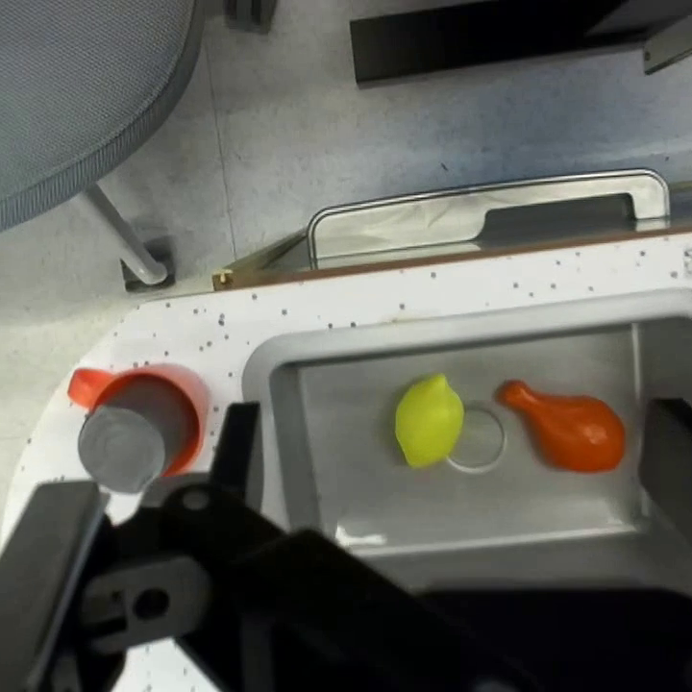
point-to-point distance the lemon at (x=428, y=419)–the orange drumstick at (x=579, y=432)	8.5 cm
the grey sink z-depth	44.2 cm
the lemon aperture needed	4.2 cm
